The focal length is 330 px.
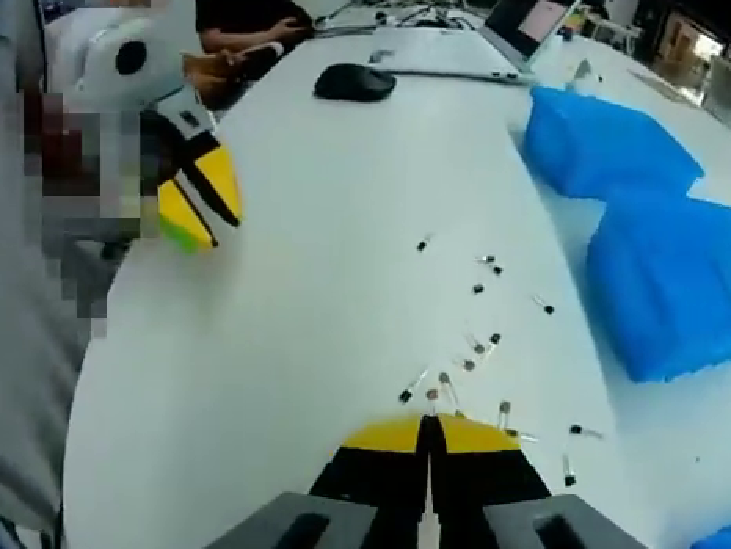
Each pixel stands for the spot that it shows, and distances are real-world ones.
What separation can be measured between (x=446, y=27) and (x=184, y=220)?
798 mm

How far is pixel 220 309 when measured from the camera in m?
0.187

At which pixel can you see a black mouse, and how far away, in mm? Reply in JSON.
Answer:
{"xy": [344, 82], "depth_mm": 337}

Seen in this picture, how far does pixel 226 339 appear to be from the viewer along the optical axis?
0.573 ft

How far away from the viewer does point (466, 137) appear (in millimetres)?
290

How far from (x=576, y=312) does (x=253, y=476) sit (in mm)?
197

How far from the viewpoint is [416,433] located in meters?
0.094

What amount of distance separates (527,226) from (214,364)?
221mm

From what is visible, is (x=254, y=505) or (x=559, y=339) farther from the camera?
(x=559, y=339)

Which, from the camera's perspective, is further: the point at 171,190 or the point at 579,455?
the point at 171,190

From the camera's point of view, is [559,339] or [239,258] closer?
[559,339]

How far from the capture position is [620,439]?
0.383 ft

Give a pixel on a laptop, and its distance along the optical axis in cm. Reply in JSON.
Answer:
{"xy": [540, 13], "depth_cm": 34.4}

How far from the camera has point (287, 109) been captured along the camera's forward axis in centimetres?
34.8

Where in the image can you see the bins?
[603,145]

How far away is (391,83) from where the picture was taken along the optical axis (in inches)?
13.40

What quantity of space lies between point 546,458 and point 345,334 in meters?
0.119

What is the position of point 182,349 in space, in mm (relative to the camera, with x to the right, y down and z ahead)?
(-110, 44, 171)

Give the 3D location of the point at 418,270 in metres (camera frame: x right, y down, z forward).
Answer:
(0.031, -0.002, 0.195)

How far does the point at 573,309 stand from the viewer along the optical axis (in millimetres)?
168
